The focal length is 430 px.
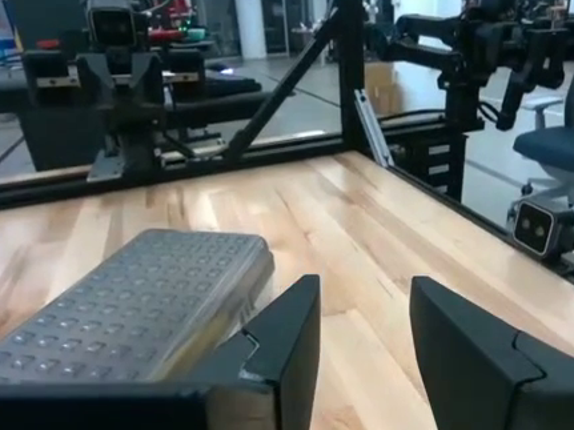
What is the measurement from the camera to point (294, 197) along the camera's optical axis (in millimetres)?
551

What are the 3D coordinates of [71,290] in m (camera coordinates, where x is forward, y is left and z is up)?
(0.298, 0.142, -0.050)

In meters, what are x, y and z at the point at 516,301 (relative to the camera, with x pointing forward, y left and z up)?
(0.325, -0.182, -0.069)

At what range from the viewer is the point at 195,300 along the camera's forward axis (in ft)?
0.899

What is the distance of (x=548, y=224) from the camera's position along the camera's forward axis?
1.171ft

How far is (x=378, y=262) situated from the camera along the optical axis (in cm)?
39.3

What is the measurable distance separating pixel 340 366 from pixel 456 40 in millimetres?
637

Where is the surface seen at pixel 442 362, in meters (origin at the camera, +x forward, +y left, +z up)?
(0.080, -0.030, -0.028)

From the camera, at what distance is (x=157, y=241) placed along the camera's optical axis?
348mm

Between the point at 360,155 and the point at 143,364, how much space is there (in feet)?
1.720

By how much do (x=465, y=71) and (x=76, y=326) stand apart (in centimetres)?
68.7

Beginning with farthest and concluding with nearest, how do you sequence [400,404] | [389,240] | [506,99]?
[506,99], [389,240], [400,404]

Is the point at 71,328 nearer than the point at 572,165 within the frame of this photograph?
Yes

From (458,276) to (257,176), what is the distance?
0.353 m

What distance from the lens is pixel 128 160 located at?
63.7 cm

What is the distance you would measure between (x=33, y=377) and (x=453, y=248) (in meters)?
0.340

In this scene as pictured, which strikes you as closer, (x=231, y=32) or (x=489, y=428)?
(x=489, y=428)

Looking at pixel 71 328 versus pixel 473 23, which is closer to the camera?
pixel 71 328

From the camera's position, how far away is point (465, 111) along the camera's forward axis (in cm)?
74.4

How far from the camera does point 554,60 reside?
0.589 m

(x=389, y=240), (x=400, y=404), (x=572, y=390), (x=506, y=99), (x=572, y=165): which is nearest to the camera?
(x=572, y=390)

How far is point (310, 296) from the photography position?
0.091m

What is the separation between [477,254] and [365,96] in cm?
37.0
